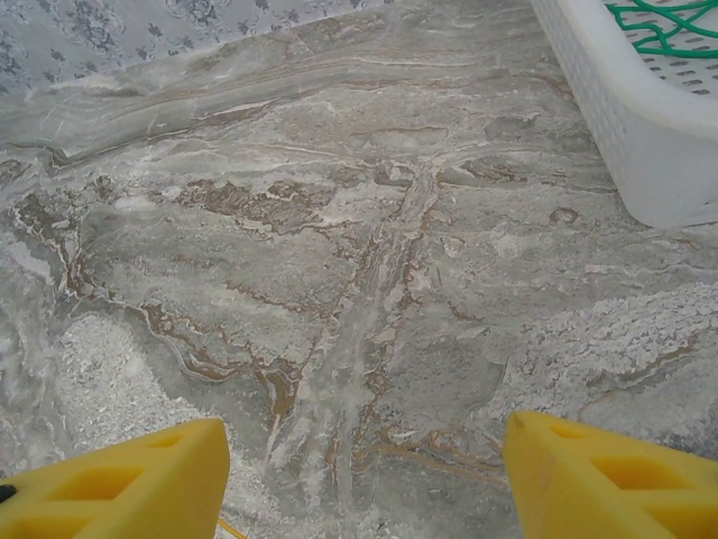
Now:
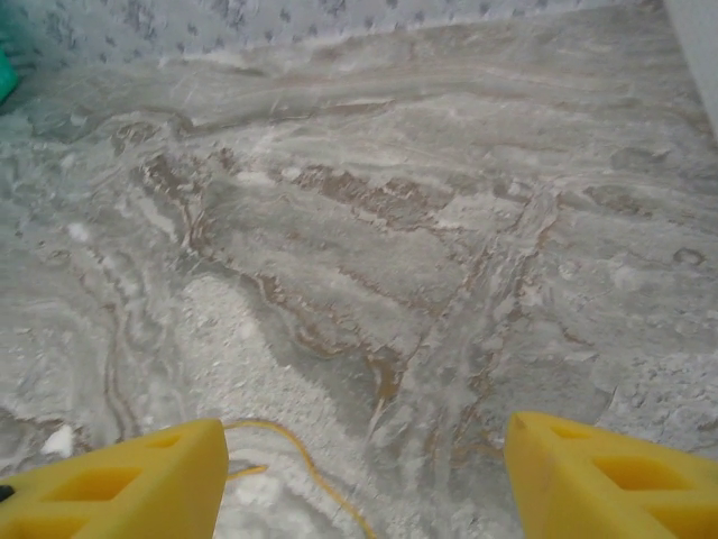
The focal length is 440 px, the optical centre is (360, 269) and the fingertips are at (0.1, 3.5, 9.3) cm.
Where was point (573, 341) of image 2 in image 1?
[463, 319]
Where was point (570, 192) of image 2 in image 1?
[449, 169]
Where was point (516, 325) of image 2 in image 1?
[407, 312]
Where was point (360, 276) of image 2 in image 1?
[248, 289]
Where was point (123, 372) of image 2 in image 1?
[1, 438]
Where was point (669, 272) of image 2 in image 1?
[547, 233]
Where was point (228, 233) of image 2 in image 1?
[109, 265]
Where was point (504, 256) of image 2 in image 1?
[390, 243]
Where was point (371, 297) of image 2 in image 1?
[261, 308]
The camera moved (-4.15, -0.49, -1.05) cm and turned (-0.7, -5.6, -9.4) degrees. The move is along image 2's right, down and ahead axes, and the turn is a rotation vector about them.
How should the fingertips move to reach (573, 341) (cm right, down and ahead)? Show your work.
Match in image 1: (463, 319)
Lens distortion: small
With the camera's turn undone = (463, 319) rotated by (0.7, 5.6, 9.4) degrees = (500, 335)
Disparity in x = 500 - 573 = -73 px
Pixels from centre = 500 - 360 = 140 px
Depth = (focal length * move right - pixels from centre * move ahead) / disparity = (440 * (-4.15) - 140 * (-1.05)) / (-73) = (-1826 - (-147)) / (-73) = -1679 / (-73) = 23.0 cm
Right of the camera: about 11.3 cm
Down from the camera: about 3.8 cm
From the fingertips = (right, down, depth) - fingertips = (11.3, 3.8, 23.0) - (0.1, 3.5, 9.3) = (11.2, 0.3, 13.7) cm
Between the fingers? no
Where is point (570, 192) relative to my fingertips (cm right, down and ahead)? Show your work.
Match in image 1: (449, 169)
Lens distortion: small
With the camera's turn undone = (449, 169) rotated by (0.7, 5.6, 9.4) degrees = (511, 181)
Disparity in x = 511 - 570 = -59 px
Pixels from centre = 511 - 360 = 151 px
Depth = (focal length * move right - pixels from centre * move ahead) / disparity = (440 * (-4.15) - 151 * (-1.05)) / (-59) = (-1826 - (-158.55)) / (-59) = -1667.45 / (-59) = 28.3 cm
Right of the camera = (x - centre x) * depth / focal length = (570 - 360) * 28.3 / 440 = 13.5 cm
Down from the camera = (y - centre y) * depth / focal length = (192 - 269) * 28.3 / 440 = -5.0 cm
From the fingertips = (right, down, depth) - fingertips = (13.5, -5.0, 28.3) - (0.1, 3.5, 9.3) = (13.4, -8.5, 19.0) cm
Between the fingers? no
